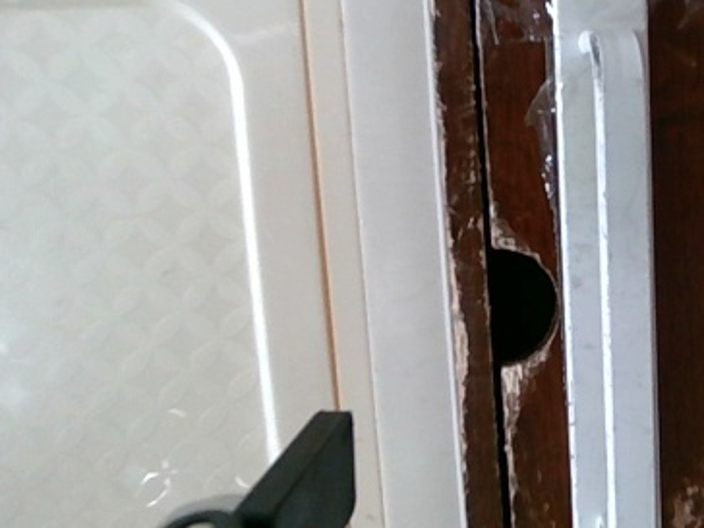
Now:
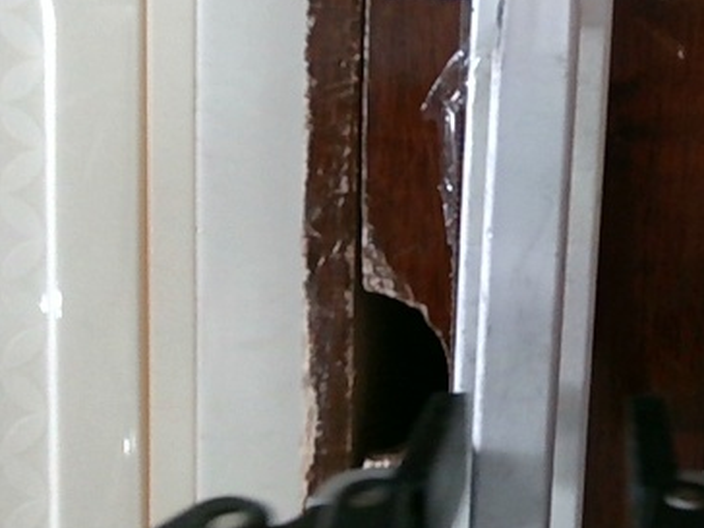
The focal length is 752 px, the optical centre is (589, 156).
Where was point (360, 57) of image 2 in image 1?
[477, 87]
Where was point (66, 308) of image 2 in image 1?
[265, 289]
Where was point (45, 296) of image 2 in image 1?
[248, 283]
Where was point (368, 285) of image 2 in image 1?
[496, 244]
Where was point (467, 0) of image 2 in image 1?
[549, 42]
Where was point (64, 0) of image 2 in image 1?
[246, 65]
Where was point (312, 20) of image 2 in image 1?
[440, 64]
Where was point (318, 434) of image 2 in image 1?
[469, 352]
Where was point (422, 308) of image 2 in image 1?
[536, 255]
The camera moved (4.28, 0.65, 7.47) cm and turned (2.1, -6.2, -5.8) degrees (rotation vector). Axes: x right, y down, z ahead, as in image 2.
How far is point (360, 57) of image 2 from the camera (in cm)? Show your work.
Same point in image 1: (477, 87)
Lens distortion: small
Without the rotation = (477, 87) rotated by (-2.1, 6.2, 5.8) degrees = (565, 108)
Shift in x = 565 − 360 = 205 px
Pixels from centre = 565 − 589 = -24 px
Depth = (focal length × move right − pixels from centre × move ahead) ÷ shift = (752 × 4.28 − (-24) × 7.47) ÷ 205 = (3218.56 − (-179.28)) ÷ 205 = 3397.84 ÷ 205 = 16.6 cm
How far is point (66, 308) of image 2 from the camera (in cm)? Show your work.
Same point in image 1: (265, 289)
Lens distortion: small
Without the rotation = (265, 289) rotated by (-2.1, 6.2, 5.8) degrees = (343, 283)
Shift in x = 343 − 66 = 277 px
Pixels from centre = 343 − 589 = -246 px
Depth = (focal length × move right − pixels from centre × move ahead) ÷ shift = (752 × 4.28 − (-246) × 7.47) ÷ 277 = (3218.56 − (-1837.62)) ÷ 277 = 5056.18 ÷ 277 = 18.3 cm
